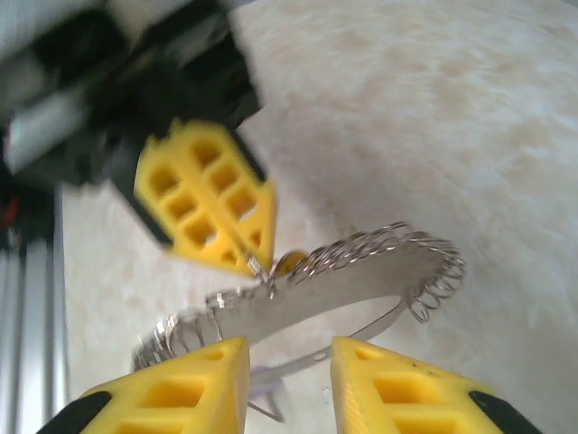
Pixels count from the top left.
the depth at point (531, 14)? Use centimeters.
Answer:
47.7 cm
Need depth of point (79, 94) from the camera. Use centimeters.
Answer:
12.9 cm
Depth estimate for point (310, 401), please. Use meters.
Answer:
0.260 m
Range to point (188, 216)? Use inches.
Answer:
5.3 in
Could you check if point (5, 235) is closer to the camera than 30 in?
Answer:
Yes
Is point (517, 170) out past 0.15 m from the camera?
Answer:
Yes
